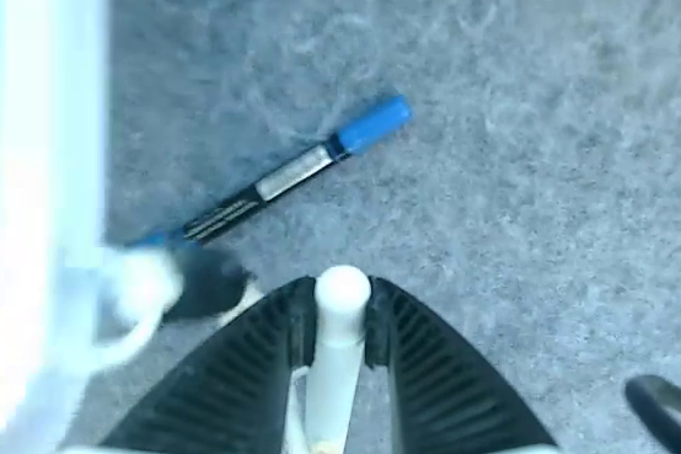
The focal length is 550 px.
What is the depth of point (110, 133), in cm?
20.2
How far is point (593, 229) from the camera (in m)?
0.207
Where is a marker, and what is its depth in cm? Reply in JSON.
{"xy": [391, 113], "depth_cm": 18.9}
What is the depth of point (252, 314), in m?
0.113
